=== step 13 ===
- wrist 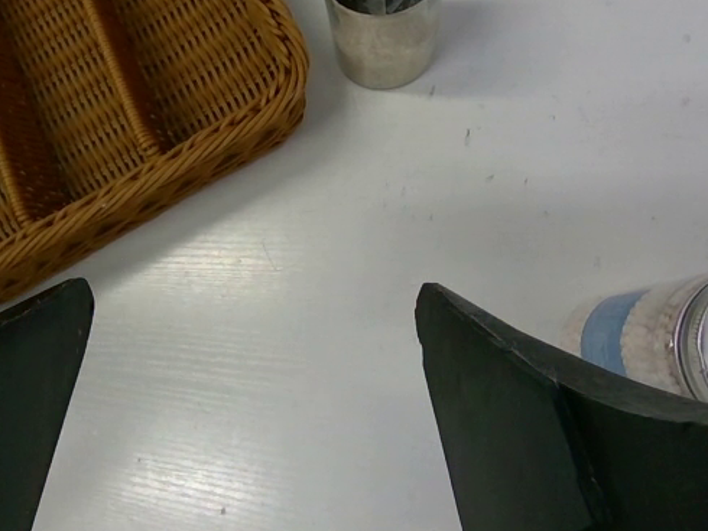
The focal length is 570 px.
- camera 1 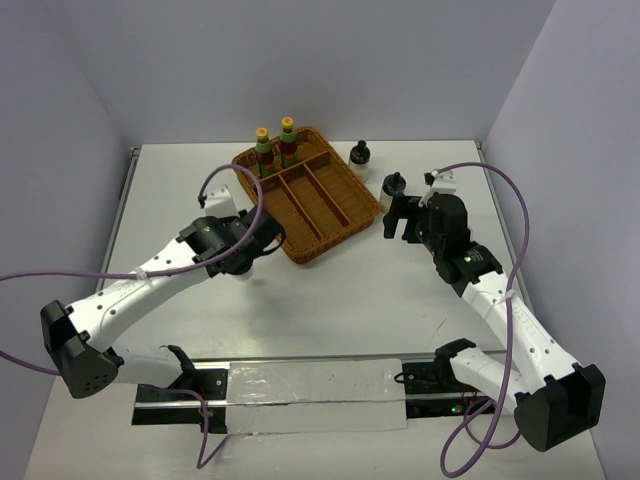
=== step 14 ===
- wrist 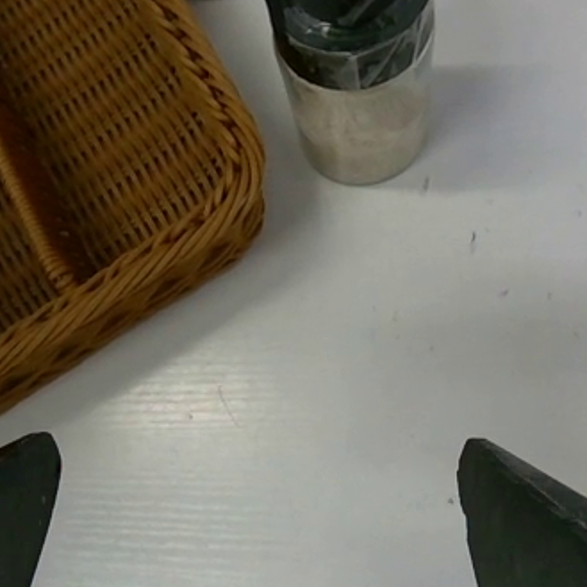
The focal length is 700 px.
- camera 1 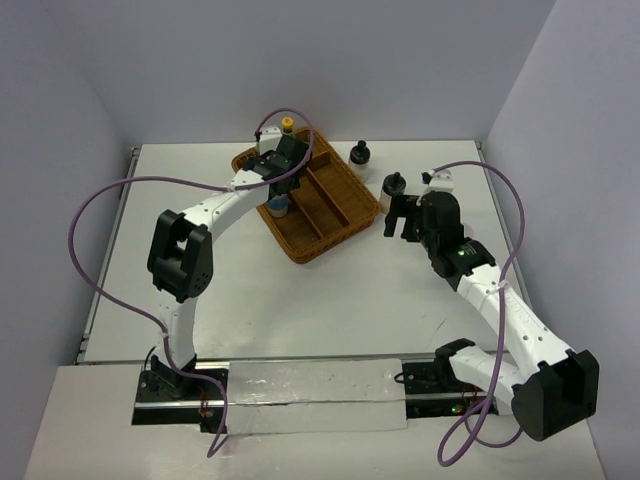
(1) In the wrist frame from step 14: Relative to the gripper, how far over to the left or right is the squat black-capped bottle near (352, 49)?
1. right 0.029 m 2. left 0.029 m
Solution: 1. right 0.029 m
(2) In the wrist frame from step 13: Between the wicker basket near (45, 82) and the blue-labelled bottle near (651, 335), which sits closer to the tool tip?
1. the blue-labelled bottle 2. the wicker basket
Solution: 1. the blue-labelled bottle
